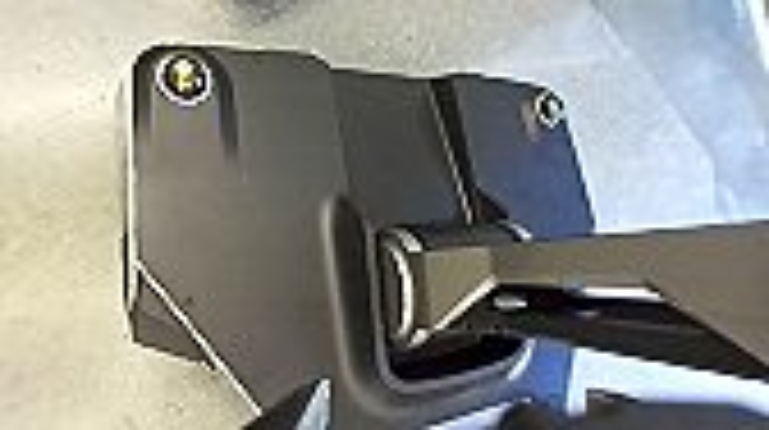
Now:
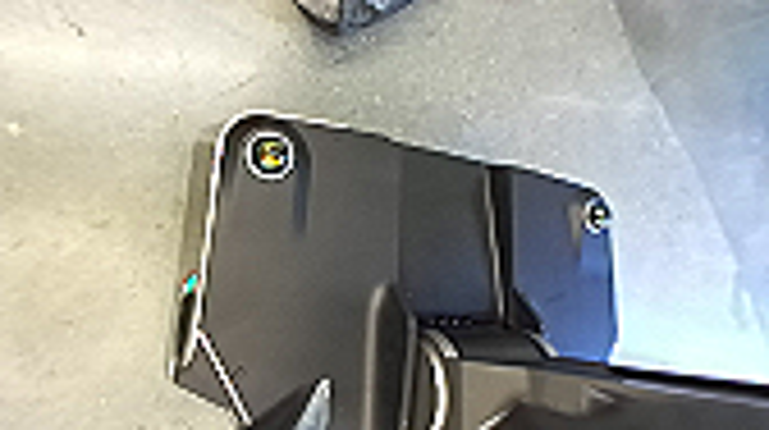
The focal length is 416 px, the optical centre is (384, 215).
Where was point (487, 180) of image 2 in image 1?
[432, 96]
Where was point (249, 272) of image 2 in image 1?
[184, 200]
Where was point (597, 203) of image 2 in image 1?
[547, 96]
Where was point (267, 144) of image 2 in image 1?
[178, 67]
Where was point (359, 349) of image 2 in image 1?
[319, 264]
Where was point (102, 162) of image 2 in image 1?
[34, 152]
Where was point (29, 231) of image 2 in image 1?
out of view
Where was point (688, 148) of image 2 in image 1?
[642, 58]
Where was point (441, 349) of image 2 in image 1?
[404, 245]
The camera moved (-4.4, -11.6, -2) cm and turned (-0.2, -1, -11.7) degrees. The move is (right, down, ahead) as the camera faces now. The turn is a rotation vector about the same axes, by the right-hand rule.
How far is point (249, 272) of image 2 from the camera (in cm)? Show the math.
Match in image 1: (184, 200)
Lens distortion: small
Corrected for the turn = (184, 200) rotated by (0.2, 1, 11.7) degrees = (200, 159)
Shift in y = 159 - 272 = -113 px
Pixels from centre = 159 - 215 = -56 px
Depth = (focal length · move down - pixels from centre · move ahead) / shift = (416 · (-11.6) - (-56) · (-2)) / (-113) = (-4825.6 - 112) / (-113) = -4937.6 / (-113) = 43.7 cm
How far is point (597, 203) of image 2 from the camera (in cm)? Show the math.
Match in image 1: (547, 96)
Lens distortion: small
Corrected for the turn = (547, 96) rotated by (0.2, 1, 11.7) degrees = (577, 130)
Shift in y = 130 - 203 = -73 px
Pixels from centre = 130 - 215 = -85 px
Depth = (focal length · move down - pixels from centre · move ahead) / shift = (416 · (-11.6) - (-85) · (-2)) / (-73) = (-4825.6 - 170) / (-73) = -4995.6 / (-73) = 68.4 cm
